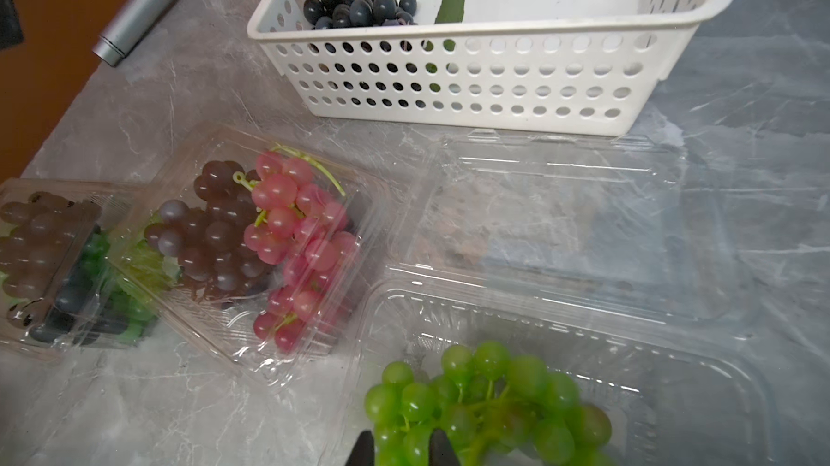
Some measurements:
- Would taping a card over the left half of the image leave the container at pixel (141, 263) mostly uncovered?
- no
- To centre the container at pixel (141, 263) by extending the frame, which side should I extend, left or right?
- left
